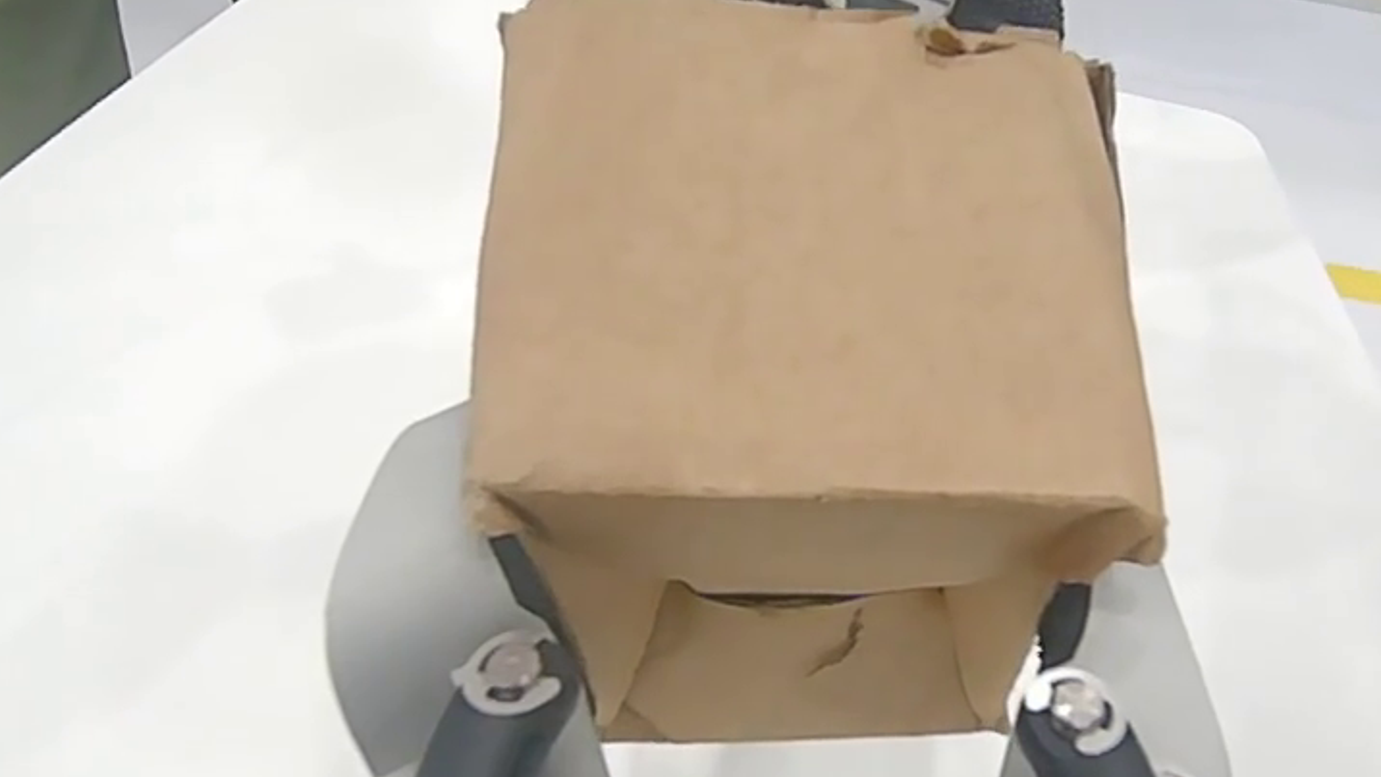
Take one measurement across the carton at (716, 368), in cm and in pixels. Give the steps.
True size ≈ 7.3 cm
Endpoints: (472, 351), (1147, 399)
Apparent size = √((1147 − 472)² + (399 − 351)²) = 677 px
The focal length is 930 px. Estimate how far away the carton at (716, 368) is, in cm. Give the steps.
Depth = focal length × true size ÷ apparent size = 930 × 7.3 ÷ 677 = 10.0 cm
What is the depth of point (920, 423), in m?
0.096
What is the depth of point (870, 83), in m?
0.108
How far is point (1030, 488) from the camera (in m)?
0.095
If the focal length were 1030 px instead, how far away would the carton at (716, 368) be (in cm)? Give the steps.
Depth = focal length × true size ÷ apparent size = 1030 × 7.3 ÷ 677 = 11.1 cm
